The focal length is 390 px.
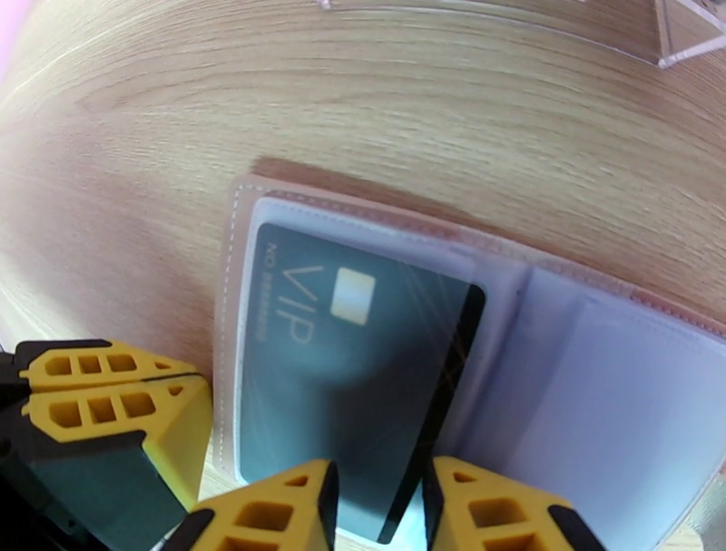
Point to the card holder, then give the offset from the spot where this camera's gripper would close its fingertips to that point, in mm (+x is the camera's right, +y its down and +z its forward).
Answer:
[581, 363], offset (45, -31, -13)

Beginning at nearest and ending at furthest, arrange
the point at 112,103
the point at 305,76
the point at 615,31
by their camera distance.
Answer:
1. the point at 615,31
2. the point at 305,76
3. the point at 112,103

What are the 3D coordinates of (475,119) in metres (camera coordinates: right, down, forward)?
(0.022, -0.037, 0.078)

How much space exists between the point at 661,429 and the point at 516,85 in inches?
3.65

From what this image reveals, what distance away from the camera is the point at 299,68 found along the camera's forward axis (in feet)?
0.291

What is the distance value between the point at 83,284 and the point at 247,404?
115 millimetres

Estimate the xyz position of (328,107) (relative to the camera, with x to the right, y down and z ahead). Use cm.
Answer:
(-1.2, -4.5, 8.9)

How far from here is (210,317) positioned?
0.368 ft

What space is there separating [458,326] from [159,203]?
10.4 centimetres

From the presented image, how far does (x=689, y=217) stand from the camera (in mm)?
65

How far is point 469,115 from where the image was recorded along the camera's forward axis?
0.257ft

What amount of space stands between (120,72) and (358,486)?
0.595 ft

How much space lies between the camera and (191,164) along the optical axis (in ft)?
0.345

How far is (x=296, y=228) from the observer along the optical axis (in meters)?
0.086

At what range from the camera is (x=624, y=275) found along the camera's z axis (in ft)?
0.239

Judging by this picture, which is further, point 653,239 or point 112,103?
point 112,103

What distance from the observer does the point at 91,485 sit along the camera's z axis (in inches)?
2.44

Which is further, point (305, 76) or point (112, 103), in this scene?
point (112, 103)
